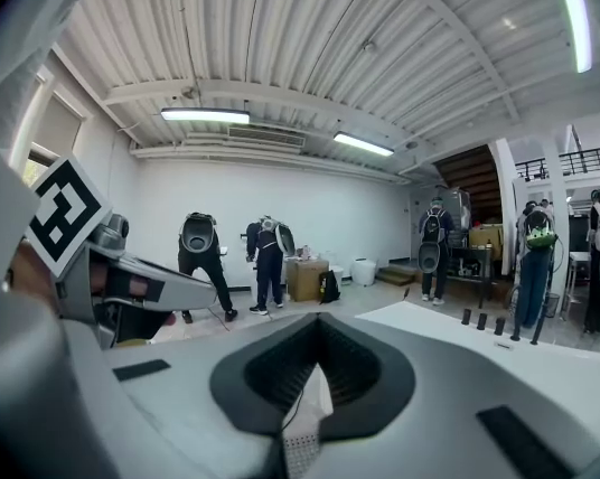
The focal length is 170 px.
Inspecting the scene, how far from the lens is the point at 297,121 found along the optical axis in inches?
91.07

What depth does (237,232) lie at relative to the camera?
3062 mm

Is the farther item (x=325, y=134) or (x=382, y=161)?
(x=382, y=161)

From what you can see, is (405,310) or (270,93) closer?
(405,310)

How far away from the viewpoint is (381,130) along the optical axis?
6.744 feet

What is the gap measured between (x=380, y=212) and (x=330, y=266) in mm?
2017

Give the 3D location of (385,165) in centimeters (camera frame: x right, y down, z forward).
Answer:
(202.9, -178.4, 349.7)

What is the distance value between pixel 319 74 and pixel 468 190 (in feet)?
12.764

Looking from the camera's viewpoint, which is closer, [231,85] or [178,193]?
[231,85]

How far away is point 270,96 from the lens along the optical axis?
1588 millimetres

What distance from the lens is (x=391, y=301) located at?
237.5cm

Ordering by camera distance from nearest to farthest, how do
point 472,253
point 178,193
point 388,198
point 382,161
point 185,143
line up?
point 472,253
point 185,143
point 178,193
point 382,161
point 388,198

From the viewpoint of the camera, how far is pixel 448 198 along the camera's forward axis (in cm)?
251.6

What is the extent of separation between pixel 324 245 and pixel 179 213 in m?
2.849

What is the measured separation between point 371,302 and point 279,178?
2.812 m

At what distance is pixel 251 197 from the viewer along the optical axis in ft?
10.211

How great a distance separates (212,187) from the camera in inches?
114.44

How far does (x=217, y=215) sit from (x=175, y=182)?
103.1 cm

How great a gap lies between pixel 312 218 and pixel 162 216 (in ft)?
9.405

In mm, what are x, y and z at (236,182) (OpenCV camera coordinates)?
(-1210, -1049, 3028)

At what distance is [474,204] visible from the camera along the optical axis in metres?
2.589

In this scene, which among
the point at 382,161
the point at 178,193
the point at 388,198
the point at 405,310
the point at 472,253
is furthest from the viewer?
the point at 388,198

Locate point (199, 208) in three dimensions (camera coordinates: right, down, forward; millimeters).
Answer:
(-1832, -535, 2857)
